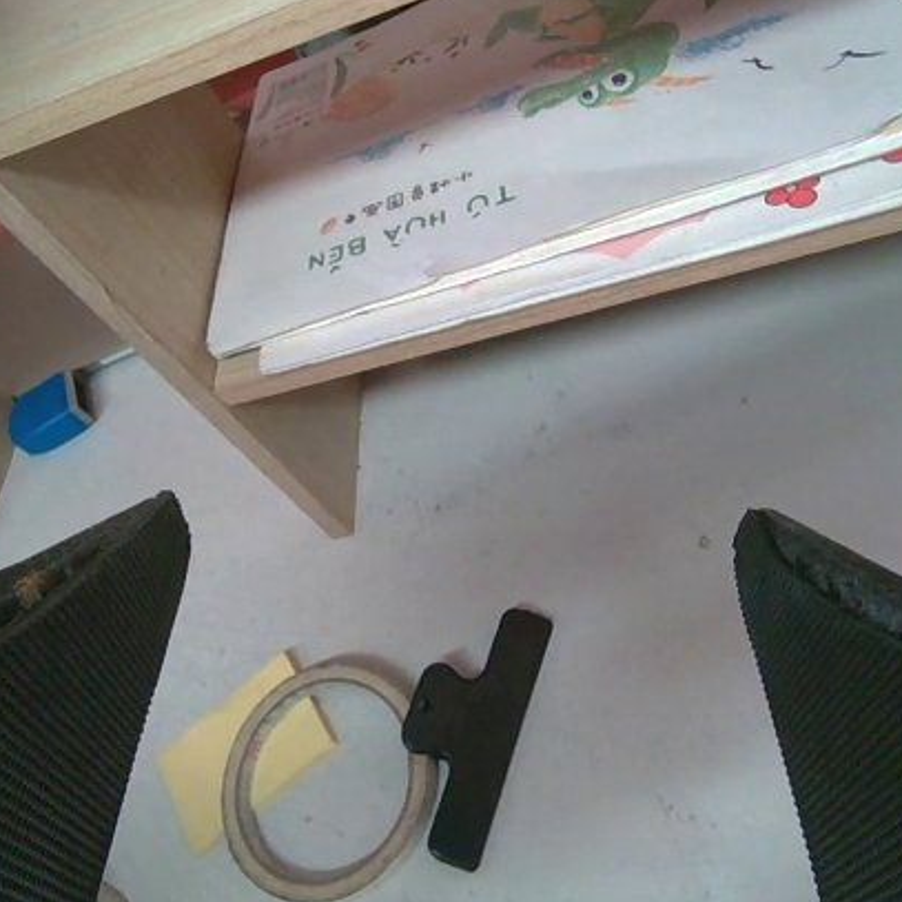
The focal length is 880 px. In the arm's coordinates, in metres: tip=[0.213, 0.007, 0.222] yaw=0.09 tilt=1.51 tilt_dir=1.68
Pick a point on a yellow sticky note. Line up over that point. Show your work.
Yellow sticky note: pixel (193, 765)
Spot straight below the gripper: (680, 810)
Gap right in the picture ≈ -0.212 m
Gap up in the picture ≈ 0.031 m
Picture right, in the arm's axes = (cos(yaw), sin(yaw)) = (cos(0.09), sin(0.09)) = (0.996, 0.090)
Picture up, in the arm's axes = (-sin(yaw), cos(yaw)) = (-0.090, 0.996)
Move = gap right * picture right + gap up * picture up = -0.212 * (0.996, 0.090) + 0.031 * (-0.090, 0.996) = (-0.214, 0.012) m
New position = tip + move = (0.213, 0.007) + (-0.214, 0.012) = (-0.001, 0.019) m
Distance to move = sqrt((-0.214)^2 + 0.012^2) = 0.214 m
Lined up already (within 0.02 m)? 0.214 >= 0.02, so no
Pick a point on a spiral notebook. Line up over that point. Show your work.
Spiral notebook: pixel (725, 47)
Spot straight below the gripper: (680, 810)
Gap right in the picture ≈ 0.071 m
Gap up in the picture ≈ 0.223 m
Picture right, in the arm's axes = (cos(yaw), sin(yaw)) = (cos(0.09), sin(0.09)) = (0.996, 0.090)
Picture up, in the arm's axes = (-sin(yaw), cos(yaw)) = (-0.090, 0.996)
Move = gap right * picture right + gap up * picture up = 0.071 * (0.996, 0.090) + 0.223 * (-0.090, 0.996) = (0.051, 0.228) m
New position = tip + move = (0.213, 0.007) + (0.051, 0.228) = (0.264, 0.235) m
Distance to move = sqrt(0.051^2 + 0.228^2) = 0.234 m
Lined up already (within 0.02 m)? 0.234 >= 0.02, so no
